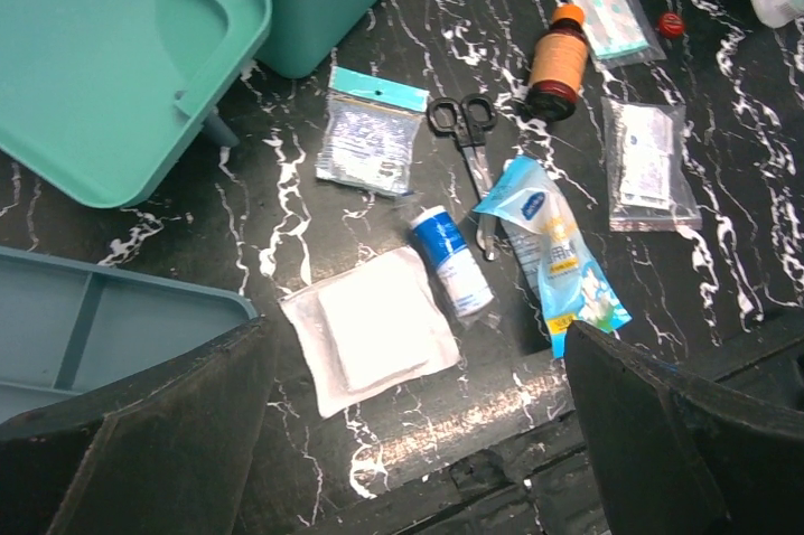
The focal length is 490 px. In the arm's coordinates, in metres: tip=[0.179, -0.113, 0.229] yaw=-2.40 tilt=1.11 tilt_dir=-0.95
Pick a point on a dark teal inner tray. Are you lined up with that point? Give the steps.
Dark teal inner tray: pixel (71, 322)
Spot straight below the gripper: (351, 355)
Offset right in the picture ≈ -0.183 m
Offset up in the picture ≈ 0.018 m
Picture right, in the arm's axes = (cos(yaw), sin(yaw)) = (cos(-2.40), sin(-2.40)) = (-0.737, -0.675)
Picture up, in the arm's axes = (-sin(yaw), cos(yaw)) = (0.675, -0.737)
Move = offset right * picture right + offset up * picture up = -0.183 * (-0.737, -0.675) + 0.018 * (0.675, -0.737) = (0.147, 0.110) m
Target = tip + move = (0.179, -0.113) + (0.147, 0.110) = (0.326, -0.003) m
Distance to move = sqrt(0.147^2 + 0.110^2) = 0.184 m
Lined up (within 0.02 m)? 0.184 >= 0.02, so no
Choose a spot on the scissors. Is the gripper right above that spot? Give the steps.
Scissors: pixel (464, 118)
Spot straight below the gripper: (351, 355)
Offset right in the picture ≈ 0.089 m
Offset up in the picture ≈ 0.203 m
Picture right, in the arm's axes = (cos(yaw), sin(yaw)) = (cos(-2.40), sin(-2.40)) = (-0.737, -0.675)
Picture up, in the arm's axes = (-sin(yaw), cos(yaw)) = (0.675, -0.737)
Move = offset right * picture right + offset up * picture up = 0.089 * (-0.737, -0.675) + 0.203 * (0.675, -0.737) = (0.071, -0.210) m
Target = tip + move = (0.179, -0.113) + (0.071, -0.210) = (0.250, -0.323) m
Distance to move = sqrt(0.071^2 + (-0.210)^2) = 0.222 m
Lined up (within 0.02 m)? 0.222 >= 0.02, so no
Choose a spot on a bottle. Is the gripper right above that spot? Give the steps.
Bottle: pixel (559, 64)
Spot straight below the gripper: (351, 355)
Offset right in the picture ≈ 0.159 m
Offset up in the picture ≈ 0.239 m
Picture right, in the arm's axes = (cos(yaw), sin(yaw)) = (cos(-2.40), sin(-2.40)) = (-0.737, -0.675)
Picture up, in the arm's axes = (-sin(yaw), cos(yaw)) = (0.675, -0.737)
Move = offset right * picture right + offset up * picture up = 0.159 * (-0.737, -0.675) + 0.239 * (0.675, -0.737) = (0.044, -0.283) m
Target = tip + move = (0.179, -0.113) + (0.044, -0.283) = (0.223, -0.396) m
Distance to move = sqrt(0.044^2 + (-0.283)^2) = 0.286 m
Lined up (within 0.02 m)? 0.286 >= 0.02, so no
